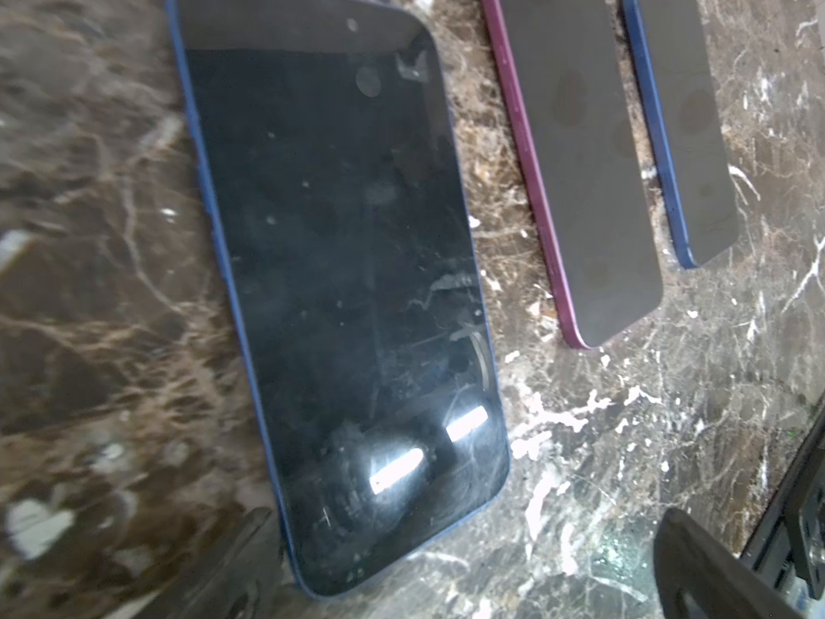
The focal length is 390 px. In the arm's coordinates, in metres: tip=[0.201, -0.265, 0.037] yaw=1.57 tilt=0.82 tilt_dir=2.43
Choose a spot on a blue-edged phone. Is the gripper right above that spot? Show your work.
Blue-edged phone: at (660, 6)
Spot straight below the gripper: (405, 501)
Offset right in the picture ≈ 0.141 m
Offset up in the picture ≈ 0.216 m
Picture right, in the arm's axes = (cos(yaw), sin(yaw)) = (cos(1.57), sin(1.57)) = (0.001, 1.000)
Picture up, in the arm's axes = (-sin(yaw), cos(yaw)) = (-1.000, 0.001)
Move = offset right × picture right + offset up × picture up = 0.141 × (0.001, 1.000) + 0.216 × (-1.000, 0.001) = (-0.216, 0.141) m
New position = tip + move = (0.201, -0.265) + (-0.216, 0.141) = (-0.015, -0.124) m
Length of the move = √((-0.216)² + 0.141²) = 0.258 m
Lined up (within 0.02 m)? 0.258 ≥ 0.02, so no
